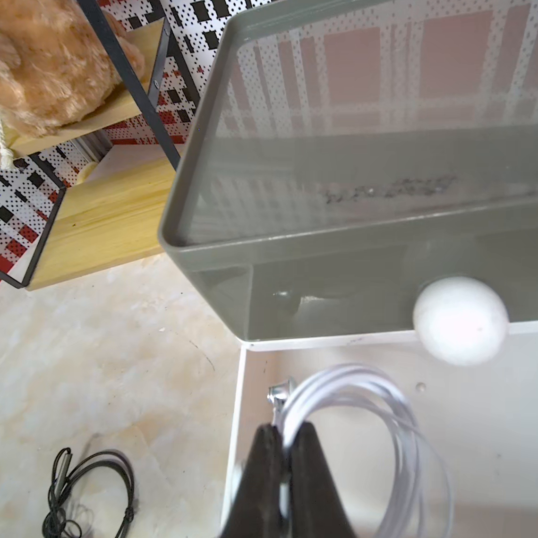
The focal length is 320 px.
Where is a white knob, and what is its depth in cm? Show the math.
Location: (460, 317)
Opposite edges: (444, 360), (476, 279)
Apparent span = √((476 − 444)² + (360 − 279)²) = 87 px
Physical span ≈ 2.8 cm
Depth = focal length × physical span / apparent span = 320 × 2.8 / 87 = 10.3 cm
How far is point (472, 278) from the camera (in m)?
0.110
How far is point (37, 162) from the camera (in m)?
0.577
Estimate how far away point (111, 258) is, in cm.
43.7
